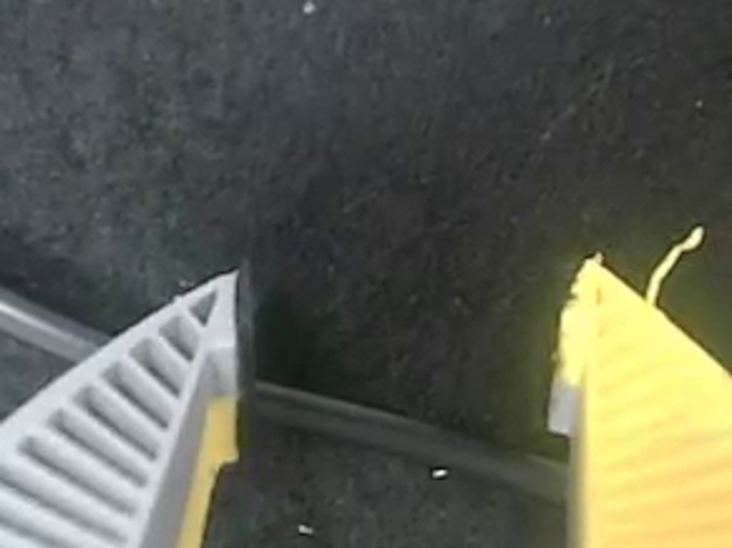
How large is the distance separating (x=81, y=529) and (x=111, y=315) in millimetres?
41

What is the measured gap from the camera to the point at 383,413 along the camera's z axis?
0.136 meters

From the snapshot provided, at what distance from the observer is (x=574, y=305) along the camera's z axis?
11.8 centimetres

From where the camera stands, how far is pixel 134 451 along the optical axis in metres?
0.101

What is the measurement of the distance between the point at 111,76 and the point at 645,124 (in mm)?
61

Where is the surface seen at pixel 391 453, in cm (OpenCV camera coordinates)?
(0.3, 2.1, 13.8)

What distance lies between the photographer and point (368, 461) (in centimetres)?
13.7

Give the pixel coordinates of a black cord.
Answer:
[378,426]

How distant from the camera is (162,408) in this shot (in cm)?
10.7

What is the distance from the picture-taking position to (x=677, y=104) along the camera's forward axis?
132mm

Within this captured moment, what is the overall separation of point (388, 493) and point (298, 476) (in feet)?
0.036

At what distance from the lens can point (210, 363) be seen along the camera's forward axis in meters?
0.112

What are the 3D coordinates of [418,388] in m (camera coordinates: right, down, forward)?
(0.006, 0.013, 0.136)

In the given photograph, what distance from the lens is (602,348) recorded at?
11.0 cm

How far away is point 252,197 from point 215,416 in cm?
2.7

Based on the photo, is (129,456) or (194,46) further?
(194,46)

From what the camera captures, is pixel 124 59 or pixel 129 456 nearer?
pixel 129 456
